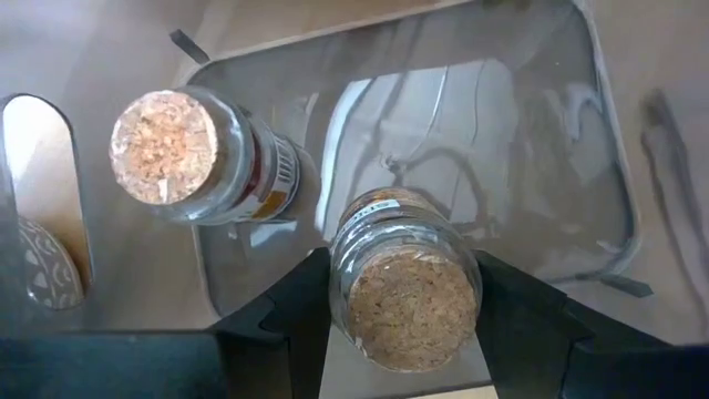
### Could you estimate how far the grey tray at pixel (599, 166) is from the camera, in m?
0.142 m

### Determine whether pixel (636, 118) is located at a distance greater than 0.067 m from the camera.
yes

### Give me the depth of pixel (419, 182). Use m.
0.148 m

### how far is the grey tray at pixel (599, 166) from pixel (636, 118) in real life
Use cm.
2.4 cm

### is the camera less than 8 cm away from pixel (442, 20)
no

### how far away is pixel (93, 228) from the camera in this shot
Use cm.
15.9 cm

